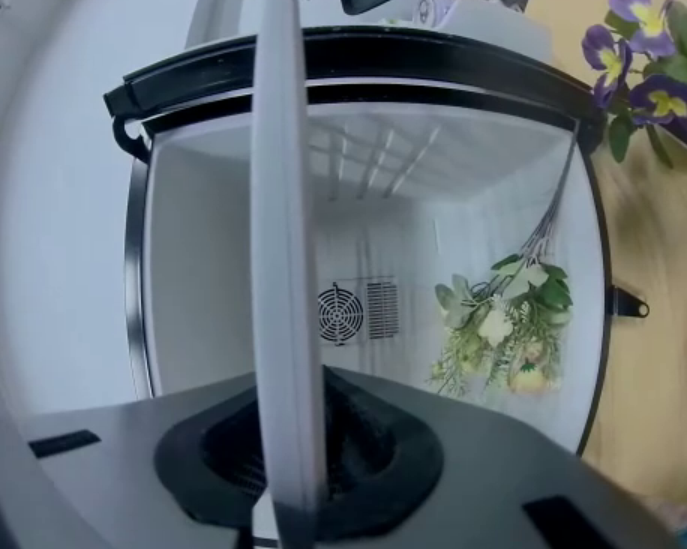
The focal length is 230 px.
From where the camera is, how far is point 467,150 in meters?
0.205

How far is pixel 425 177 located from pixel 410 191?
1.68 inches

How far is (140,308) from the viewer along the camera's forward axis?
0.418 ft

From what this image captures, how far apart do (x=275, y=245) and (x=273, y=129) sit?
0.132ft

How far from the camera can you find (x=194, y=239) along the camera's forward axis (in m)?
0.176

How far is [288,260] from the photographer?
0.067 meters

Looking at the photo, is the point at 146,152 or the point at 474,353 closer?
the point at 146,152

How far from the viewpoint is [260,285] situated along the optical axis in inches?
2.58

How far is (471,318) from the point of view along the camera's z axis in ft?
0.833

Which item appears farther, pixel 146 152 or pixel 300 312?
pixel 146 152

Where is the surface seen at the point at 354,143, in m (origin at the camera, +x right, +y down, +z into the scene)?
(0.013, -0.116, 0.184)

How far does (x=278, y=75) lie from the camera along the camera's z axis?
2.59 inches

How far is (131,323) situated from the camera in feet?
0.414

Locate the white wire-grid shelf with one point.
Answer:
[278,183]

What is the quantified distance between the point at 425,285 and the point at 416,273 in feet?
0.081

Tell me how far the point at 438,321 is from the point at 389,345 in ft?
0.294

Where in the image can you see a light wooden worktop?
(666, 228)

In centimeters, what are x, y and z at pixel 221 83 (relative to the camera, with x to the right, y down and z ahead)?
(-7.7, -12.7, 10.7)
